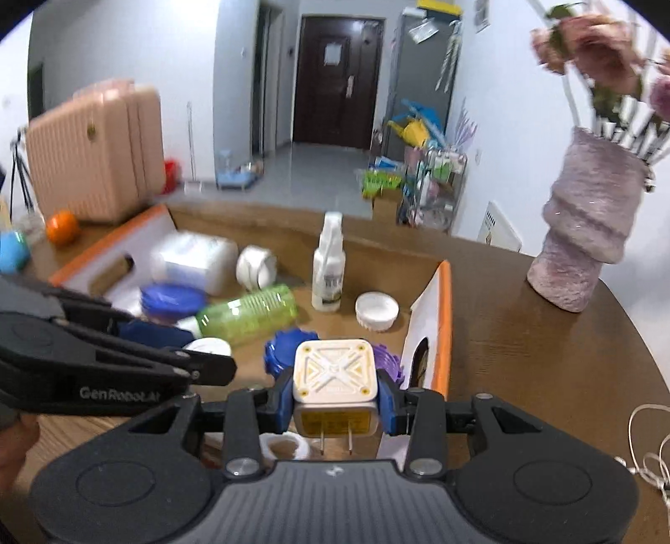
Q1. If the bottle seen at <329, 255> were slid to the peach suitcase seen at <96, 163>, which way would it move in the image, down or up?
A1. up

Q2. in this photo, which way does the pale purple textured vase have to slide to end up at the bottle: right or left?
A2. left

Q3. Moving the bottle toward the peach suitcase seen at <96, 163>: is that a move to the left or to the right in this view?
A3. left

